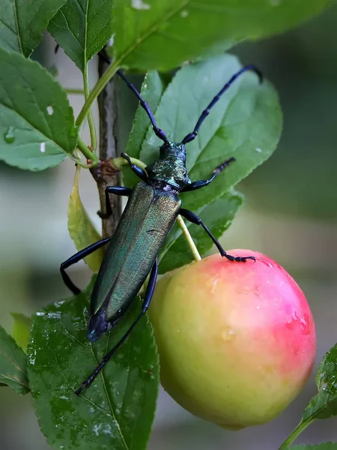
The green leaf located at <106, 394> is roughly 1.9 centimetres across.
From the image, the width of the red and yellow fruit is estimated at 2.4 centimetres.
